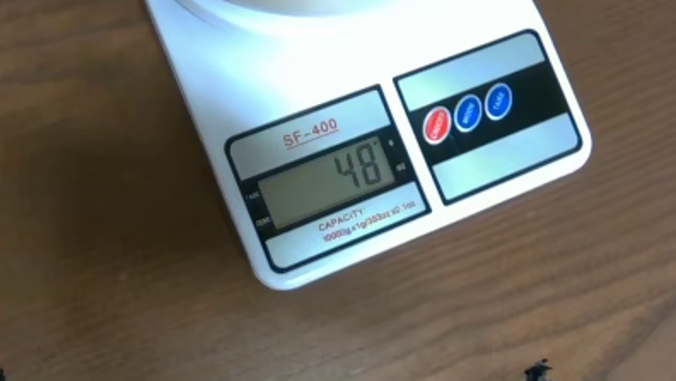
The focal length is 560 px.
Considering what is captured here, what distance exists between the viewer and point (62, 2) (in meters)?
0.234

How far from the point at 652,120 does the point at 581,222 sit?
0.063m

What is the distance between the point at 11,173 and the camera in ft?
0.697

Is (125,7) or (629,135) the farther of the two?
(629,135)

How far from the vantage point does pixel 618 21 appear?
0.281 meters

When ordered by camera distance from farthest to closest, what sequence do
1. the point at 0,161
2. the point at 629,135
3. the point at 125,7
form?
1. the point at 629,135
2. the point at 125,7
3. the point at 0,161

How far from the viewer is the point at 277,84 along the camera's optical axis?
21.8cm

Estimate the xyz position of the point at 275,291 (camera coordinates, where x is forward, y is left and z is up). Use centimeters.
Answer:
(22.0, 2.5, -4.0)

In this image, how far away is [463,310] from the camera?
23.2 centimetres

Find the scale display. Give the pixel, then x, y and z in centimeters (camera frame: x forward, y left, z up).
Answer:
(342, 175), at (21.8, -0.1, 0.6)

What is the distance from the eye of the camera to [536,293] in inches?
9.42

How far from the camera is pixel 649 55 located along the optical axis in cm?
27.9

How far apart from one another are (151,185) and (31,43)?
0.082 m

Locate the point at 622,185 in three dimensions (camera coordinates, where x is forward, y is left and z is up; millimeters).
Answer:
(259, -124, 2)

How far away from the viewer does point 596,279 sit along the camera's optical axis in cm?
24.6

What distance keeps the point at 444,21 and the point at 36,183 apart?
180mm

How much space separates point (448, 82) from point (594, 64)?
0.084 m
